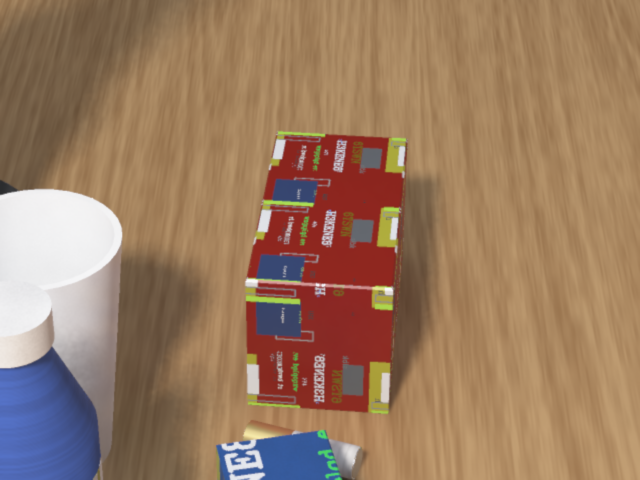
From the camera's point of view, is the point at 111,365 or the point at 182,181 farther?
the point at 182,181

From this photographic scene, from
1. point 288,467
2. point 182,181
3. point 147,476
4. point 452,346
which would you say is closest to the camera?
point 288,467

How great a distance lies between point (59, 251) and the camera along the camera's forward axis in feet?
2.488

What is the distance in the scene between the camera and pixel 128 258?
2.937 ft

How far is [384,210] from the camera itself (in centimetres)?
80.8

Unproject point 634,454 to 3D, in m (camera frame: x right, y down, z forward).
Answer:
(0.136, 0.093, 0.781)

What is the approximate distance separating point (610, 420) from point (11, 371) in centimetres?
31.3

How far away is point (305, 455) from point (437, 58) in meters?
0.397

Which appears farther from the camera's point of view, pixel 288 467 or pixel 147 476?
pixel 147 476

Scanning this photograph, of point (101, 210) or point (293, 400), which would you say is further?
point (293, 400)

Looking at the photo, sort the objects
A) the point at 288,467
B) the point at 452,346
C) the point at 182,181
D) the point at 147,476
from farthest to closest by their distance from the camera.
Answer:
the point at 182,181 → the point at 452,346 → the point at 147,476 → the point at 288,467

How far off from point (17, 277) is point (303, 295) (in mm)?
121

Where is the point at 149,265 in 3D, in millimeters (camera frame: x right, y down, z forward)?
(-84, 13, 891)

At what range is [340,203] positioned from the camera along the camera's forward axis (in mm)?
812

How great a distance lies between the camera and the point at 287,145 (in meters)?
0.852

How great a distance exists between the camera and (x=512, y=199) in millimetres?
941

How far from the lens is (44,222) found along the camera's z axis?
752mm

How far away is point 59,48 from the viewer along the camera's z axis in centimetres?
106.7

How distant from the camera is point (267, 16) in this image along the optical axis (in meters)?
1.101

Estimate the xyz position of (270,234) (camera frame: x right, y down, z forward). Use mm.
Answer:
(-22, -2, 792)

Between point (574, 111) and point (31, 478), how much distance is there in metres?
0.502

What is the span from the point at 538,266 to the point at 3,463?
14.57 inches

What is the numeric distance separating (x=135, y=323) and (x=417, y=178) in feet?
0.614
